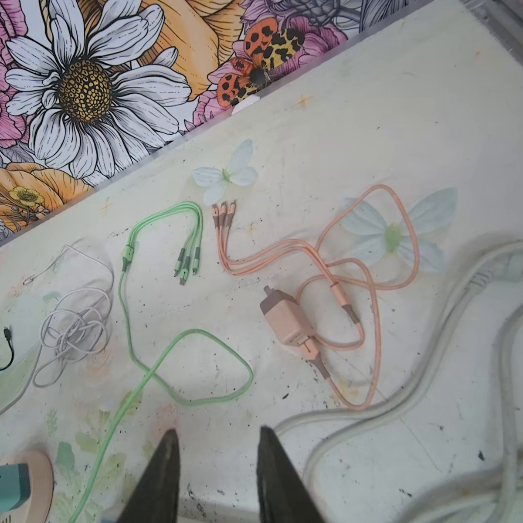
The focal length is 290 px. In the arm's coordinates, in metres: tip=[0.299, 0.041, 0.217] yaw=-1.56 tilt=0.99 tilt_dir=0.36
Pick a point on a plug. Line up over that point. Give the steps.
Plug: at (282, 311)
Going straight down, the gripper lands at: (327, 429)
Offset right in the picture ≈ -0.020 m
Offset up in the picture ≈ 0.095 m
Picture right, in the arm's axes = (cos(yaw), sin(yaw)) = (cos(-1.56), sin(-1.56)) = (0.011, -1.000)
Picture up, in the arm's axes = (-sin(yaw), cos(yaw)) = (1.000, 0.011)
Move = offset right × picture right + offset up × picture up = -0.020 × (0.011, -1.000) + 0.095 × (1.000, 0.011) = (0.095, 0.021) m
Goal = tip + move = (0.299, 0.041) + (0.095, 0.021) = (0.394, 0.062) m
Distance to move = √(0.095² + 0.021²) = 0.097 m
Lined up before moving (within 0.02 m)? 0.097 ≥ 0.02, so no
